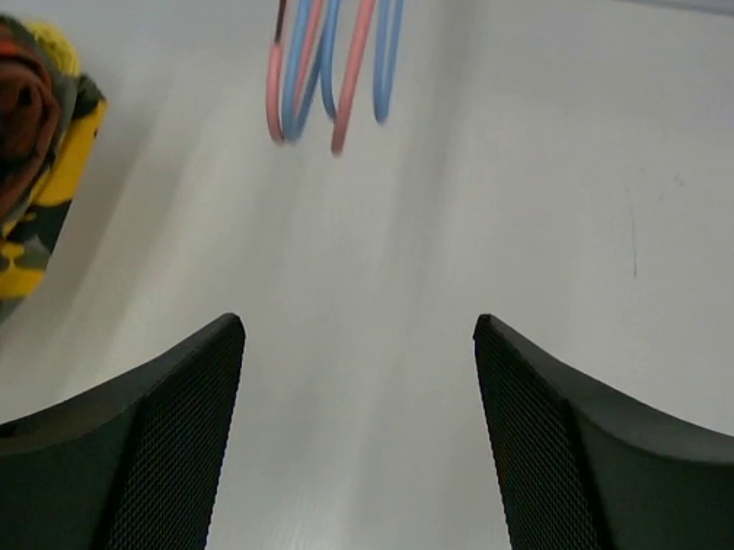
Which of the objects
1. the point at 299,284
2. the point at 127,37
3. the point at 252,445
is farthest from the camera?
the point at 127,37

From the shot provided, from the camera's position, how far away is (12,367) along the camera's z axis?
452 millimetres

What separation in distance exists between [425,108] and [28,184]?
353mm

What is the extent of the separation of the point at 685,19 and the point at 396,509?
57.7 cm

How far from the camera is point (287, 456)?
0.420 meters

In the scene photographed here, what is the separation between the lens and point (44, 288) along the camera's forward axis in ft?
1.575

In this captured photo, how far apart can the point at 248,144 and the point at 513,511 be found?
1.562 feet

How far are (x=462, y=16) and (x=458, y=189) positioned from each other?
0.734 feet

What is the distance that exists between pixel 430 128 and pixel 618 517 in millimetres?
501

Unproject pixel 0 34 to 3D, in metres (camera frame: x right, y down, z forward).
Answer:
(-0.225, -0.148, 0.341)

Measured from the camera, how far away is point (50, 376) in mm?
449

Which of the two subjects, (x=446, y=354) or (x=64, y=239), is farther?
(x=64, y=239)

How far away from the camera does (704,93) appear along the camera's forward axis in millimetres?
554

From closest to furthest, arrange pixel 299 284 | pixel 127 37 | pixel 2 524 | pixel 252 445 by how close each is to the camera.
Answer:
pixel 2 524 → pixel 252 445 → pixel 299 284 → pixel 127 37

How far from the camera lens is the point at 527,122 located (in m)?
0.542

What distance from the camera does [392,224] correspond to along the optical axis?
0.498 meters

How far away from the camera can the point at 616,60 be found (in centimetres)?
57.4

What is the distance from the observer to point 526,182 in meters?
0.514

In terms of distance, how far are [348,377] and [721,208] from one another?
0.360m

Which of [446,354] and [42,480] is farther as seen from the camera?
[446,354]

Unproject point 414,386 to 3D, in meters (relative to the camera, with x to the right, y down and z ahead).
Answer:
(0.036, 0.085, 0.439)

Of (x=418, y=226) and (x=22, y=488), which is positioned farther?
(x=418, y=226)

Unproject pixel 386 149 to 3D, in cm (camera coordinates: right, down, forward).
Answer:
(1.8, -11.8, 53.2)
